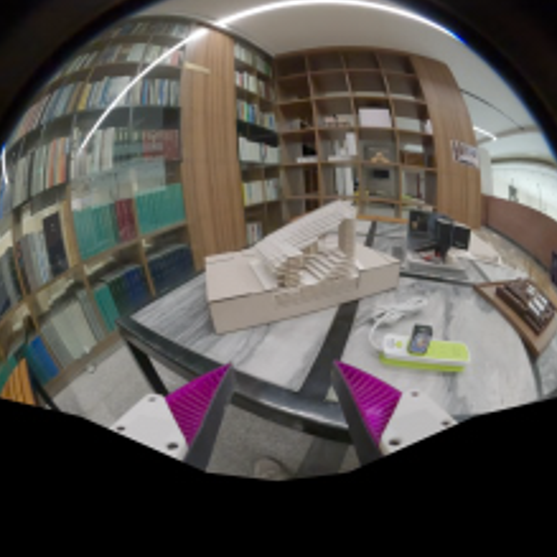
How far does the big wooden building model @ (x=286, y=263) lie from the point of view of this shot in cm? Answer: 48.5 cm
depth from camera for the pale tabletop @ (x=298, y=352)
I need it in cm. Answer: 42.5 cm
Is pixel (x=464, y=321) farther from the camera than pixel (x=253, y=100)? Reply YES or NO. Answer: NO
how far apart the big wooden building model @ (x=286, y=263) and pixel (x=207, y=220)
I need it in cm. Answer: 156.5 cm
